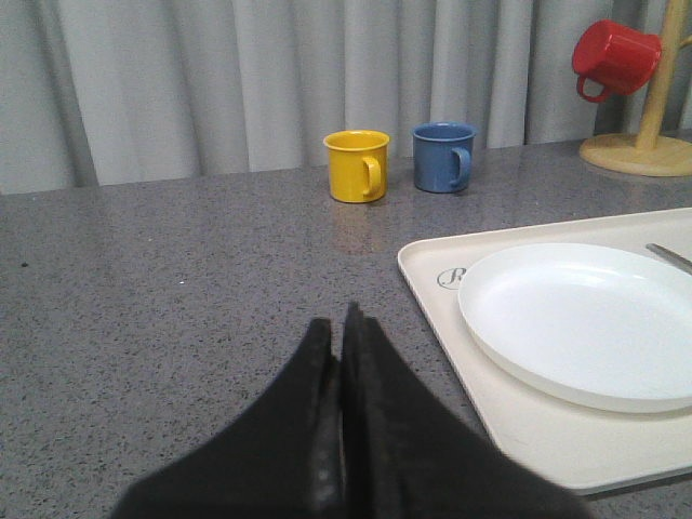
Operator: What's the actual width across the red mug? (Unit: cm) No need to be exact.
Robot: About 9 centimetres
Operator: camera to the plate distance pls
(Unit: cm) No need to be exact.
Robot: About 38 centimetres
